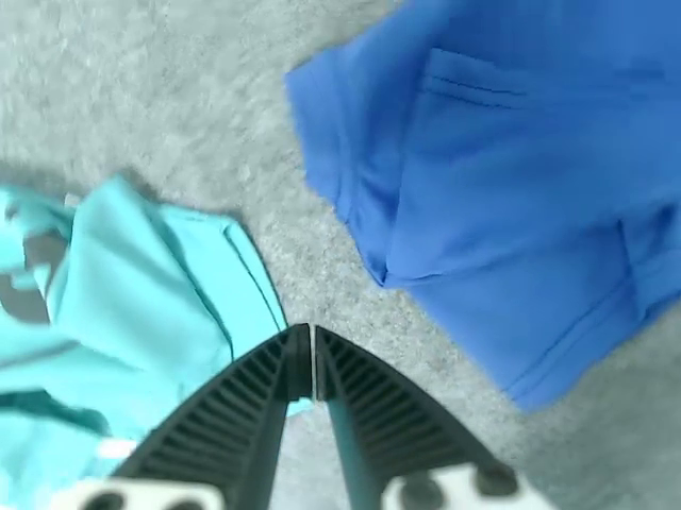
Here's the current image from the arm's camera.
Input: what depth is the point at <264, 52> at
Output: 23.8 cm
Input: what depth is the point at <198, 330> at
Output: 24.6 cm
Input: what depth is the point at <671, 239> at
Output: 21.3 cm
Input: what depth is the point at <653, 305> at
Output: 22.1 cm
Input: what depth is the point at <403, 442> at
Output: 8.8 cm
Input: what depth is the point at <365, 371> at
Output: 11.0 cm
